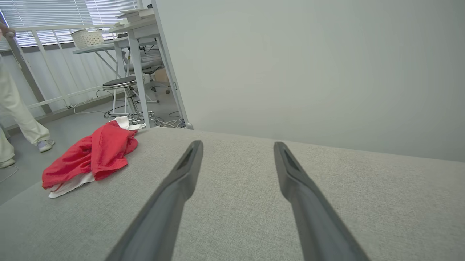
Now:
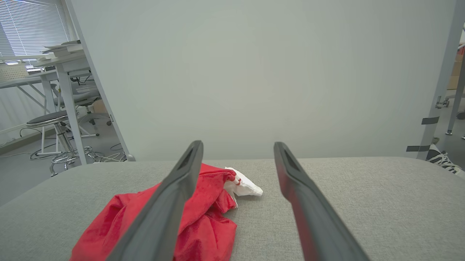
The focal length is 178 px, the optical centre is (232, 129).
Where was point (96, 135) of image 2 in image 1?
[157, 101]
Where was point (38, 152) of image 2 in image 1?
[110, 111]
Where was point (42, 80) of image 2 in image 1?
[115, 47]
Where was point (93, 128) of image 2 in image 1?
[154, 95]
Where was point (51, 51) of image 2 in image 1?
[125, 16]
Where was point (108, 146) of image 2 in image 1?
[167, 113]
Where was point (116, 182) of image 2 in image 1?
[182, 150]
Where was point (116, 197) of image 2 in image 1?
hidden
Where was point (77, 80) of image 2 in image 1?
[143, 49]
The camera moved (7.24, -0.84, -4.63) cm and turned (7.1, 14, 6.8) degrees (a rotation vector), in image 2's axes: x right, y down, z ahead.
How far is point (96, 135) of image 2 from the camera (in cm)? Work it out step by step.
Same point in image 1: (157, 101)
Lens distortion: small
With the camera's turn undone = (157, 101) rotated by (-7.1, -14, -6.8) degrees = (98, 134)
Parallax in x = 98 − 96 = 2 px, too small to triangulate
Depth by eye ≈ 212.5 cm
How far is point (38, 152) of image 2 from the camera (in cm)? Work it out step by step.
Same point in image 1: (110, 111)
Lens distortion: too large to triangulate
Depth by eye ≈ 182.6 cm
